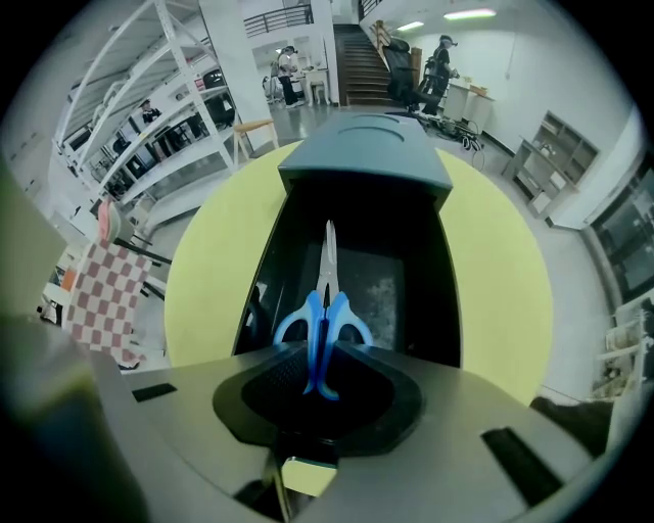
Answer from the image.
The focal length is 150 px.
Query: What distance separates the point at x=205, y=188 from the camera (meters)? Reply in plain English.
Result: The depth is 1.24 m.
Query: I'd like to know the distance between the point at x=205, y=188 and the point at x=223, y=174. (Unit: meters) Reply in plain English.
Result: 0.23 m
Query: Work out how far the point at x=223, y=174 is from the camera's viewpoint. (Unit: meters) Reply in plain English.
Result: It's 1.27 m away.
